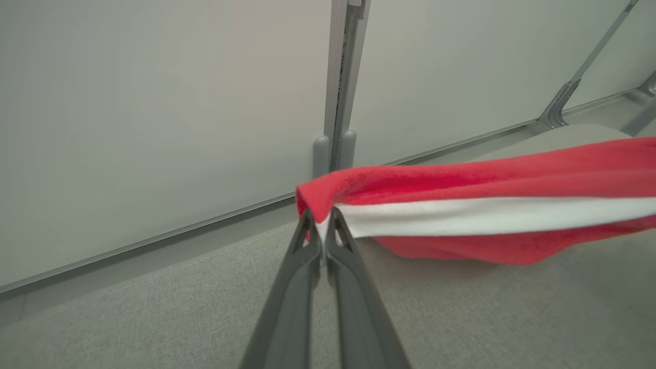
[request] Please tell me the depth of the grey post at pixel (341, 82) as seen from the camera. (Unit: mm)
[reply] 495mm.
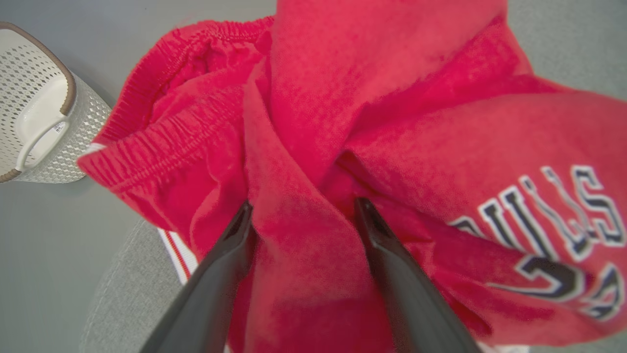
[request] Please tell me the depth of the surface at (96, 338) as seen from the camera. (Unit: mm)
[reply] 134mm.
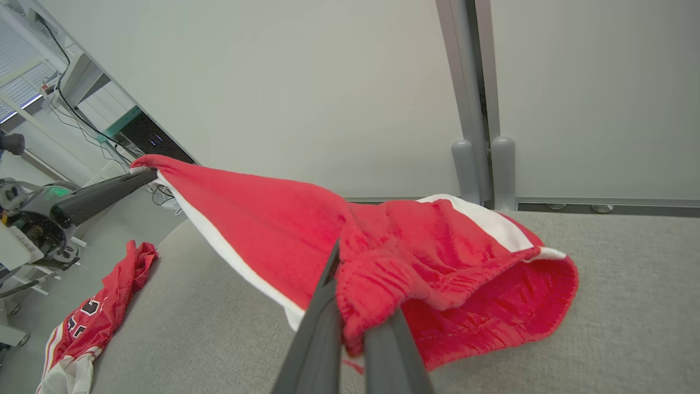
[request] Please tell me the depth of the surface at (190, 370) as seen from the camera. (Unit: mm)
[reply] 265mm.
